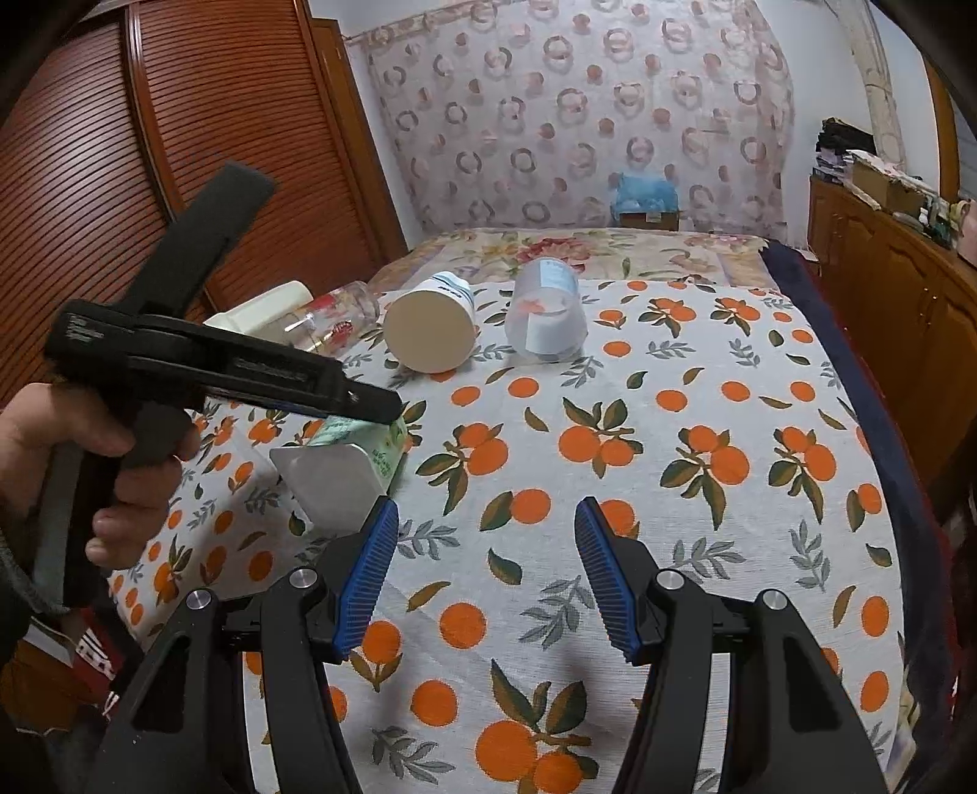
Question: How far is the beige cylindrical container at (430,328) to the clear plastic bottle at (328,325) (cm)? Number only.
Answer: 13.1

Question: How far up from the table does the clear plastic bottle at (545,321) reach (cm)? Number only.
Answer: 5.7

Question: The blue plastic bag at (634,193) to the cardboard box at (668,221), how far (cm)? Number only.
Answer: 24.8

